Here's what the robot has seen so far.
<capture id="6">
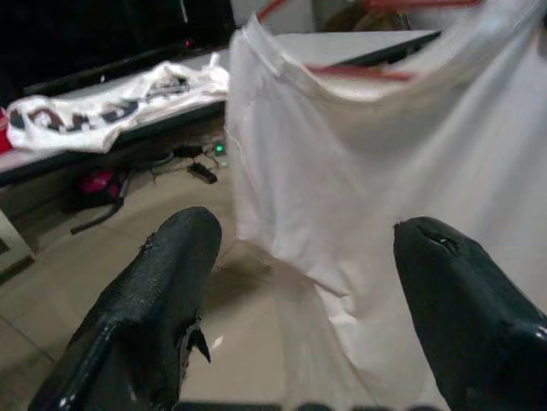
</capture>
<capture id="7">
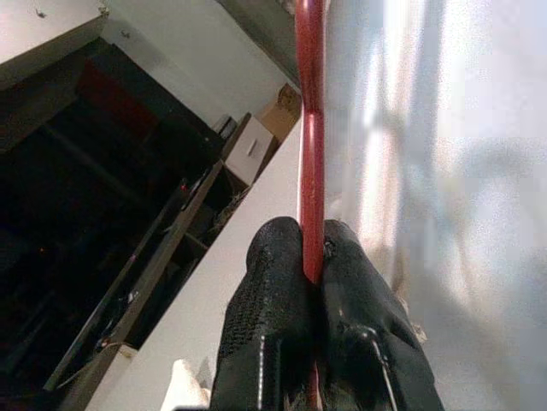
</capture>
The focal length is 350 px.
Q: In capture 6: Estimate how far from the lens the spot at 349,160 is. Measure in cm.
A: roughly 32.9cm
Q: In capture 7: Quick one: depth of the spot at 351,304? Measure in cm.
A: roughly 6.2cm
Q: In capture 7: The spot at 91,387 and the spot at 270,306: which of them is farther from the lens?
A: the spot at 91,387
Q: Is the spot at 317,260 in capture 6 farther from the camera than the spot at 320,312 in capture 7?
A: yep
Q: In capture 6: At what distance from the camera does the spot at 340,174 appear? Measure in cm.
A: roughly 34.4cm
